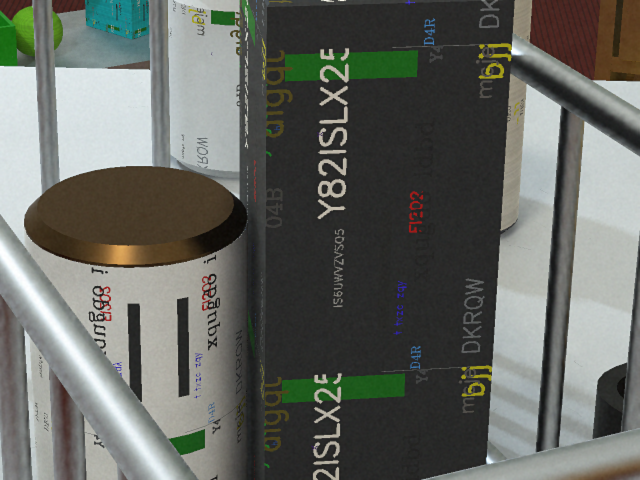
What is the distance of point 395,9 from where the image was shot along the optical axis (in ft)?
1.733

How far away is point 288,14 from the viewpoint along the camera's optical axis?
525mm

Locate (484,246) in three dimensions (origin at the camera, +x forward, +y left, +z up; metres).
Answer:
(0.563, -0.047, -0.002)

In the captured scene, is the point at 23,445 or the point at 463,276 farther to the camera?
the point at 463,276

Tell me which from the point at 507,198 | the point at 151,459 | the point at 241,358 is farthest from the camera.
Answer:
the point at 507,198

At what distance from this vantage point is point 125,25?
230.5 cm

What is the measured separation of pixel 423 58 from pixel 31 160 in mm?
417

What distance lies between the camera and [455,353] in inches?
22.69

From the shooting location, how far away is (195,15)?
869mm

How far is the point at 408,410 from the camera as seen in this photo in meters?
0.582

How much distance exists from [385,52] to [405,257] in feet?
0.207

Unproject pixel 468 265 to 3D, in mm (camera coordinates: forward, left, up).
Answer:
(565, -43, -7)

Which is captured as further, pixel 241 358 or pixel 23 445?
pixel 241 358

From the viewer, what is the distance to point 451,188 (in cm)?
55.3

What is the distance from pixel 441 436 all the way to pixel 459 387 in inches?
0.68

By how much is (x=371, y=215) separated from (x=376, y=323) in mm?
35

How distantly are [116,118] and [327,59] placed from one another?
0.450m

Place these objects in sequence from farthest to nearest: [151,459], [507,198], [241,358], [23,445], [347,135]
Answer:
[507,198] → [241,358] → [347,135] → [23,445] → [151,459]

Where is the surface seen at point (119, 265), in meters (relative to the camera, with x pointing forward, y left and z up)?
(0.548, 0.056, -0.007)

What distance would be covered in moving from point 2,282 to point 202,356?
127 millimetres

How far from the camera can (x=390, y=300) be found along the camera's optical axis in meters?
0.566

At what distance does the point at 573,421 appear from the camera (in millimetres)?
707
